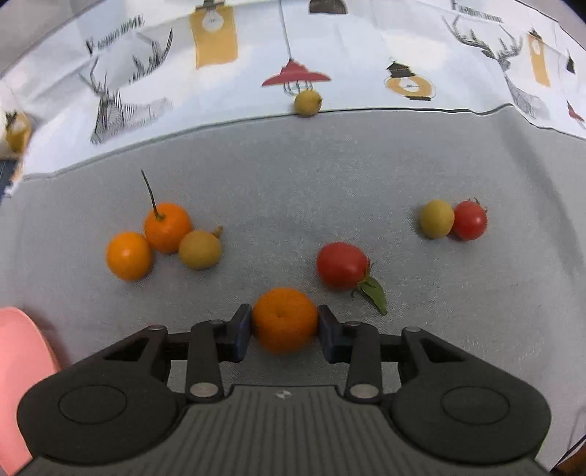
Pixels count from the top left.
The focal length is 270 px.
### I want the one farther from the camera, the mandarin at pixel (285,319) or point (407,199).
point (407,199)

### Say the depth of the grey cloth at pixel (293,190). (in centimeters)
21.8 centimeters

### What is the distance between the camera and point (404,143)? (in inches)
9.2 inches

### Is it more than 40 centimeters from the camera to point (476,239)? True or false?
false

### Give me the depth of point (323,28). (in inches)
11.7 inches

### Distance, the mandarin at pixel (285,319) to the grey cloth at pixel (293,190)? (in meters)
0.122 meters

